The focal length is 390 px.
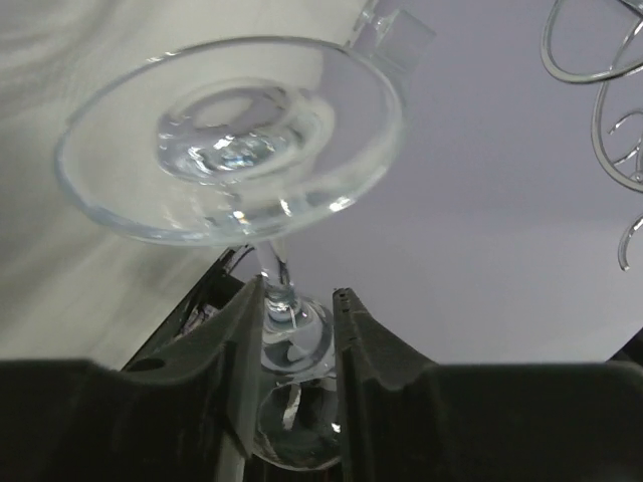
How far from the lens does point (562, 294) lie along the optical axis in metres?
0.95

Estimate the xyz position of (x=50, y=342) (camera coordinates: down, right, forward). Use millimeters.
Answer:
(42, -117, 166)

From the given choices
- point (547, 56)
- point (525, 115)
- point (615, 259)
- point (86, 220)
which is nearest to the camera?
point (86, 220)

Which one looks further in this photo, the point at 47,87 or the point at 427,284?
the point at 427,284

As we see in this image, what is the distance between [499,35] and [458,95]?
133 millimetres

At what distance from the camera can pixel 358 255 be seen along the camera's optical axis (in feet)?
3.17

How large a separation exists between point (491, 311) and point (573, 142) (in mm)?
430

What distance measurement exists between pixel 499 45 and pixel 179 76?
835mm

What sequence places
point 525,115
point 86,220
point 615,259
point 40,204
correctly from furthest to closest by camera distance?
point 615,259, point 525,115, point 86,220, point 40,204

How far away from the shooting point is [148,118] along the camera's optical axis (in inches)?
5.12

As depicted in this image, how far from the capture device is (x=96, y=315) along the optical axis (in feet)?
0.68

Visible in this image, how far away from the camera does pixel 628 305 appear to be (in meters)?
0.95

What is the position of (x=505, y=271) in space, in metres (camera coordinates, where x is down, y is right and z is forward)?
(0.062, 0.435, 0.937)

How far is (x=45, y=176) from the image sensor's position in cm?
10.1

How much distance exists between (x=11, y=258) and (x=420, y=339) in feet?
3.33

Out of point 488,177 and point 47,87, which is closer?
point 47,87

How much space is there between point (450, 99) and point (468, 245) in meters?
0.33

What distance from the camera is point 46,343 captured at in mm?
162

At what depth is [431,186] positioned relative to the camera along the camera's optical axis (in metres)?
0.89

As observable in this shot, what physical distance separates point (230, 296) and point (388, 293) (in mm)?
464

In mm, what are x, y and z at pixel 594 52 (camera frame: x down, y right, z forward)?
(-380, 531, 765)

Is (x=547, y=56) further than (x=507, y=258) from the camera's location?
No

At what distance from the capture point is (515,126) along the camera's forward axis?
830 mm
